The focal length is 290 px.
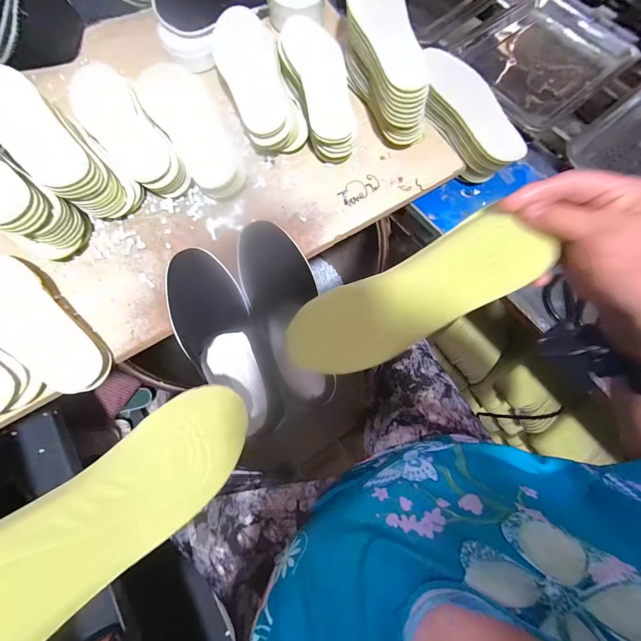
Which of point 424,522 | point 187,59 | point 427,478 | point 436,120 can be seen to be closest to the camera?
point 424,522

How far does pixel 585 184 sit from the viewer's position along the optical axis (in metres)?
0.179

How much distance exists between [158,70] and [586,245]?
0.608 metres

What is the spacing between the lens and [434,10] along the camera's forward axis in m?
0.785

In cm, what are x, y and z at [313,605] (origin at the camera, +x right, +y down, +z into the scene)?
(-0.5, 19.3, 20.0)

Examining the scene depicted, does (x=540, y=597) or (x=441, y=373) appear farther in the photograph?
(x=441, y=373)

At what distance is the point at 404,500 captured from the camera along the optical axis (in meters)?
0.238

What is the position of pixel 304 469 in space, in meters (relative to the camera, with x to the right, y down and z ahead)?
(-0.046, 0.420, 0.831)

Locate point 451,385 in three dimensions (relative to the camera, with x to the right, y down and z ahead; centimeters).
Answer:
(20.9, 10.4, 47.2)

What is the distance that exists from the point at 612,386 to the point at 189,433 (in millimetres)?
360

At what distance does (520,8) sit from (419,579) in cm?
109.4

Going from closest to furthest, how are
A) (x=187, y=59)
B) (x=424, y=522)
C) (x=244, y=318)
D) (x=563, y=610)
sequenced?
(x=563, y=610) < (x=424, y=522) < (x=244, y=318) < (x=187, y=59)

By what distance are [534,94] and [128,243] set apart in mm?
858

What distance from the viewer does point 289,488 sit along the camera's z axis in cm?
45.7

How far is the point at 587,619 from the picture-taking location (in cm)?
14.2

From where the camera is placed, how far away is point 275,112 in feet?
1.503

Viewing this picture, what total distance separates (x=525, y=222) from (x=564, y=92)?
675mm

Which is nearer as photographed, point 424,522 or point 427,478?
point 424,522

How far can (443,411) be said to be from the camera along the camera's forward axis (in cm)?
44.0

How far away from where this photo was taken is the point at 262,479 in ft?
1.575

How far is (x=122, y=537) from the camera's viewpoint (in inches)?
7.65

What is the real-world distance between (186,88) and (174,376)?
468 mm

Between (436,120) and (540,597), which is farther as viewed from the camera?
(436,120)
